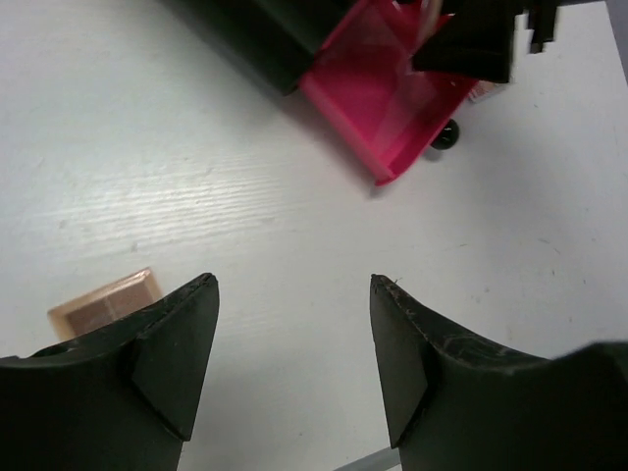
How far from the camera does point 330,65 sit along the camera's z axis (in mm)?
346

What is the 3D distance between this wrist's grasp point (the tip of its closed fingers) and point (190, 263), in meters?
0.161

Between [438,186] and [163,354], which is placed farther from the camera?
[438,186]

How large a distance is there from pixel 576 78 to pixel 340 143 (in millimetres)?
362

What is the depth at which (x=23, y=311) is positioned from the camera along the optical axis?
24.7 cm

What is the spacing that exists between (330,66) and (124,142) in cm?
18.9

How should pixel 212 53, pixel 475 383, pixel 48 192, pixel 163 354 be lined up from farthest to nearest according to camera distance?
pixel 212 53
pixel 48 192
pixel 163 354
pixel 475 383

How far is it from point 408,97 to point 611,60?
35.6 cm

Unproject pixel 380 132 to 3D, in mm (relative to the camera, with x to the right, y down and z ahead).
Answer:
(69, -99, 359)

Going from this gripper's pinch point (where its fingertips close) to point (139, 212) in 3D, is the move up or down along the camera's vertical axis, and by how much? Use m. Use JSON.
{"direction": "up", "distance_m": 0.036}

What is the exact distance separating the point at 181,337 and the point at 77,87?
0.832ft

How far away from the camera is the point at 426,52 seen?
1.000ft

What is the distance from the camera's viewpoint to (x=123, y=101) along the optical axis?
28.5 centimetres

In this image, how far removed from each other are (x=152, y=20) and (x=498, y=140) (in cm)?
36.0

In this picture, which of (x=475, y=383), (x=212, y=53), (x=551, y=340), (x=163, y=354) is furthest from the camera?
(x=551, y=340)

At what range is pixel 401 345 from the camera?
0.096 m

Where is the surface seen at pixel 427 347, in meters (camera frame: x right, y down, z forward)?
(0.025, 0.022, 0.078)

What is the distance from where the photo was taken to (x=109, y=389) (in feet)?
0.227

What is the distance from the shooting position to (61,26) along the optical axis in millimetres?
277

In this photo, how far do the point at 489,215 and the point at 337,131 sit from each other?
186 millimetres

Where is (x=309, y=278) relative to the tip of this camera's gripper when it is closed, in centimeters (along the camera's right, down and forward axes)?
(0.8, 1.6, 17.1)

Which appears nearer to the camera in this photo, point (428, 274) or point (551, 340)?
point (428, 274)

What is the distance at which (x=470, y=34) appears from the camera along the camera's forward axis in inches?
10.86

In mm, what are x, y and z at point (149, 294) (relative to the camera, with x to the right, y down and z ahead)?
(-111, 39, 271)

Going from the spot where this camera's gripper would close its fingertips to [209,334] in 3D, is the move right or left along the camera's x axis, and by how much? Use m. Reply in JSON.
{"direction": "left", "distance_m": 0.029}

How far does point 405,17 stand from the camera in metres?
0.376

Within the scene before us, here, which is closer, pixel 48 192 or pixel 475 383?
pixel 475 383
